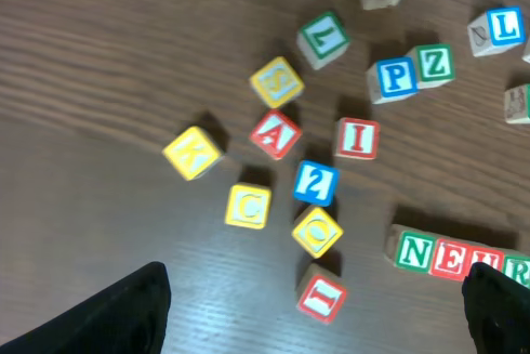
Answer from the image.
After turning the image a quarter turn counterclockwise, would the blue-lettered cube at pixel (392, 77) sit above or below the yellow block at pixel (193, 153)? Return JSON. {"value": "above"}
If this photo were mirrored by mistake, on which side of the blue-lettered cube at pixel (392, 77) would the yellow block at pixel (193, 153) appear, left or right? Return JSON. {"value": "right"}
